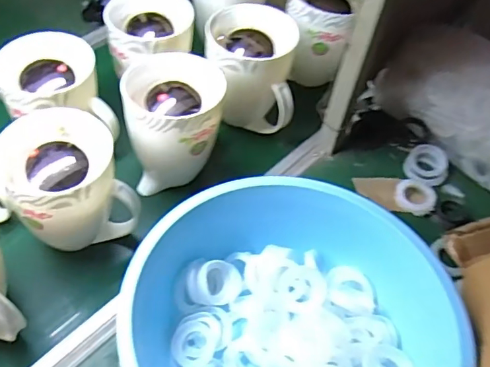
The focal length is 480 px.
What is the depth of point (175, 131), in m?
0.700
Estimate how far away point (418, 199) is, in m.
0.782
